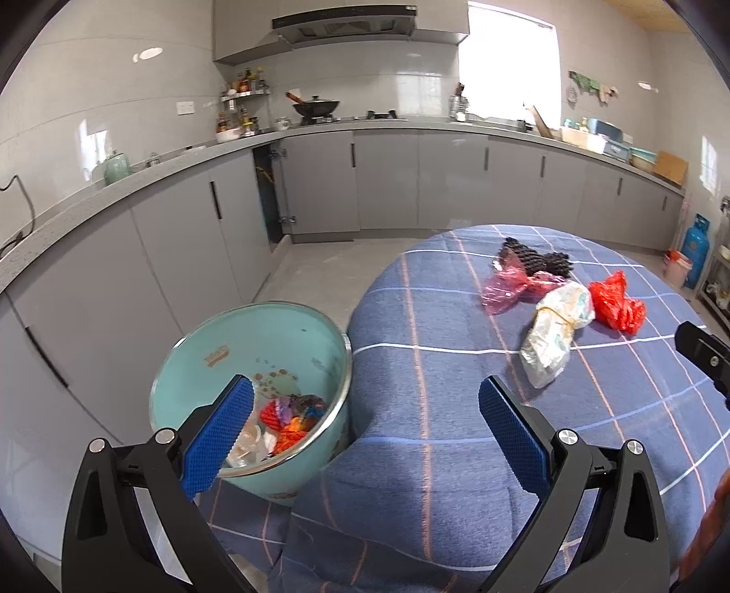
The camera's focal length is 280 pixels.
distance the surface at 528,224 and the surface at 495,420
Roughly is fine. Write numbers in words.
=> two hundred three centimetres
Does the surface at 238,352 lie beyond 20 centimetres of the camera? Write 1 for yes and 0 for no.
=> 1
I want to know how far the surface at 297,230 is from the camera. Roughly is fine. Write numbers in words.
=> one hundred eighty-one centimetres
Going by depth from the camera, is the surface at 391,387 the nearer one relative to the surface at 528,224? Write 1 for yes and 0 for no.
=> 1
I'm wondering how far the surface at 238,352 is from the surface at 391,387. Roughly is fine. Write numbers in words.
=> twenty-five centimetres
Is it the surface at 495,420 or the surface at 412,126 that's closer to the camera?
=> the surface at 495,420
